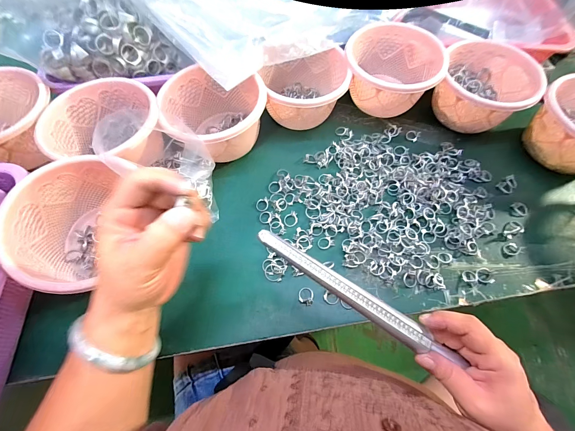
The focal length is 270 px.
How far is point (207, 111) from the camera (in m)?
0.361
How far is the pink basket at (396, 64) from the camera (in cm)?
44.2
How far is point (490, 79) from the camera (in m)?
0.401
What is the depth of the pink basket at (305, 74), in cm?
43.8
